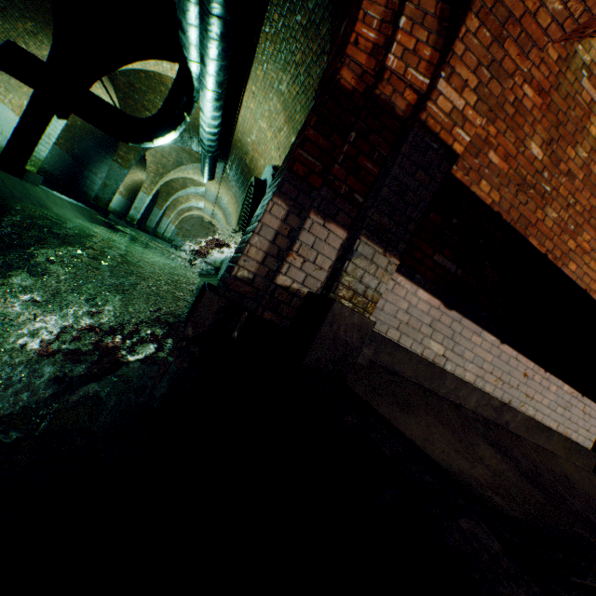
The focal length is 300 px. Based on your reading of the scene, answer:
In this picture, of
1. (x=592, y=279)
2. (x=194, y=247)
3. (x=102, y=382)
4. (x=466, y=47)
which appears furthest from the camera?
(x=194, y=247)

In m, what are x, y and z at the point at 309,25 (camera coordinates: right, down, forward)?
(0.17, -4.07, 4.45)

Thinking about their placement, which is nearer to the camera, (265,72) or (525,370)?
(525,370)

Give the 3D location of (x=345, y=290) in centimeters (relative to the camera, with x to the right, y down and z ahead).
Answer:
(37, -6, 232)

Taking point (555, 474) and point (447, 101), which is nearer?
point (447, 101)

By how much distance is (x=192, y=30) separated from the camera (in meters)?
5.29

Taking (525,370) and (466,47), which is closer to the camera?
(466,47)

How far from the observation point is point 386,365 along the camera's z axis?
2631mm

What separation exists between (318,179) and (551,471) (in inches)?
141

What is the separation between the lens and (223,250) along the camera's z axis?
18812 millimetres

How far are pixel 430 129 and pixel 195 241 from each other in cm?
3563

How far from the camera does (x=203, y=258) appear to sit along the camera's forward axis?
117ft

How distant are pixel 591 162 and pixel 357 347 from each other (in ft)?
11.7

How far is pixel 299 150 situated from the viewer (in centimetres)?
231

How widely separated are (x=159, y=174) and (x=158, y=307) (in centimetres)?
1494

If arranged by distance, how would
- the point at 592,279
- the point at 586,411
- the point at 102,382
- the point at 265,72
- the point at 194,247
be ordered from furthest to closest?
the point at 194,247 > the point at 265,72 > the point at 586,411 > the point at 592,279 > the point at 102,382

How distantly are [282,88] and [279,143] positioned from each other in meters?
1.34

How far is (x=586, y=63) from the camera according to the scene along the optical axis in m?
3.03

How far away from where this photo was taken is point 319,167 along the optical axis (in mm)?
2379

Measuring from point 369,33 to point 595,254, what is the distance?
3.46 metres

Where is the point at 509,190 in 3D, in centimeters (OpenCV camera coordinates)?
(209, -106, 293)

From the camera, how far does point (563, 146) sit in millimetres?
3078

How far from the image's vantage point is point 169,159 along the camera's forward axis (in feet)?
48.2
